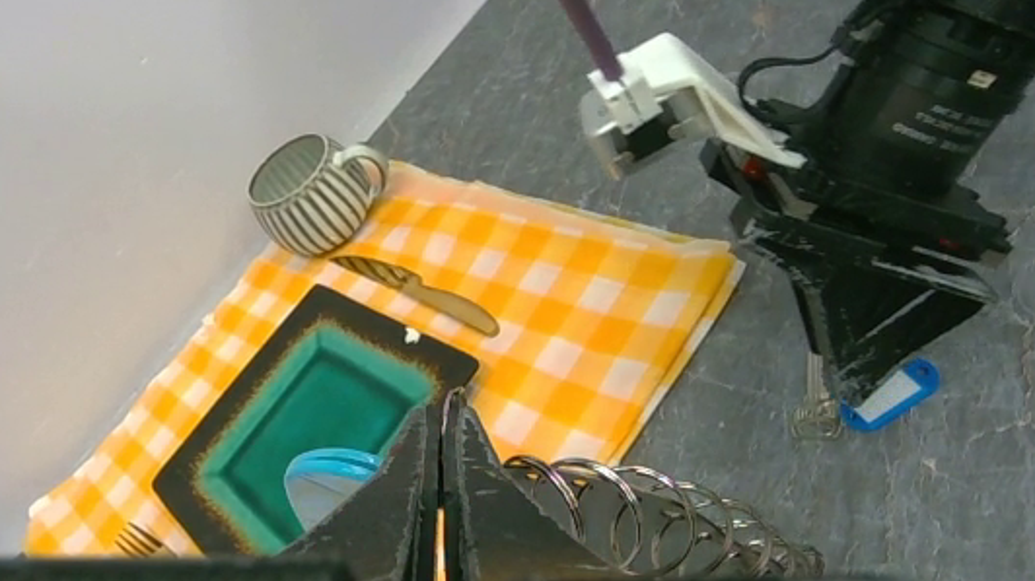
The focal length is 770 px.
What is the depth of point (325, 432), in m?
0.539
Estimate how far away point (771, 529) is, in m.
0.354
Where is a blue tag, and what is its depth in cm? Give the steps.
Pixel: (876, 409)
Opposite edges: (849, 425), (937, 367)
Size in pixels = sqrt((937 - 849)^2 + (425 - 367)^2) = 105 px
Physical size ≈ 4.9 cm
Distance = focal length * physical size / size in pixels = 770 * 4.9 / 105 = 35.9 cm
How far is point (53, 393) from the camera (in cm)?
67.8
